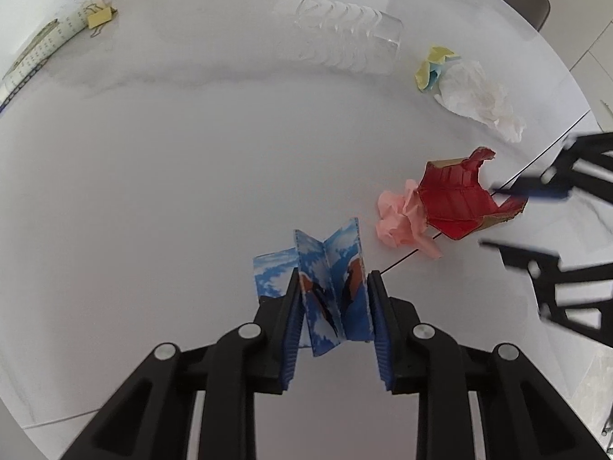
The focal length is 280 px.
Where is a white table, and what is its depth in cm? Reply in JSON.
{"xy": [158, 190], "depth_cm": 18.0}
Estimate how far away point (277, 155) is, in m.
0.203
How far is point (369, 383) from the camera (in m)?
0.156
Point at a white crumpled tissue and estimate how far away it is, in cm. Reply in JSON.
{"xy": [475, 97], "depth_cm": 24.5}
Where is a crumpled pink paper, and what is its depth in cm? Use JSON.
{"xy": [401, 220], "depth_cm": 17.9}
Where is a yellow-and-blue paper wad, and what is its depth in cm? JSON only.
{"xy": [432, 65], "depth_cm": 23.5}
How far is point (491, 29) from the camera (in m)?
0.362
